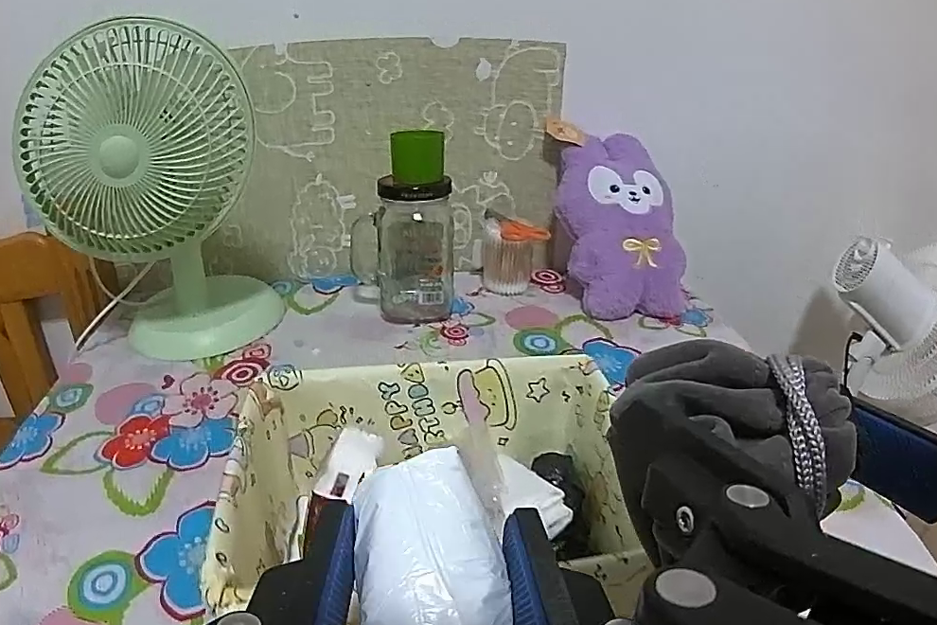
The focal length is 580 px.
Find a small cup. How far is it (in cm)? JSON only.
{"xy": [505, 262], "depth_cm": 62.5}
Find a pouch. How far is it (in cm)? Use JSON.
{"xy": [723, 400], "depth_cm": 11.2}
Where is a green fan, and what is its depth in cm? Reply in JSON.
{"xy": [136, 182], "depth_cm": 40.0}
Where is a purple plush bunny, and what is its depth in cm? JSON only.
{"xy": [628, 239], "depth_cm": 56.8}
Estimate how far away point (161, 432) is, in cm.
43.0
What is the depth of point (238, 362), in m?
0.522
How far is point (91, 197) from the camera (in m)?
0.401
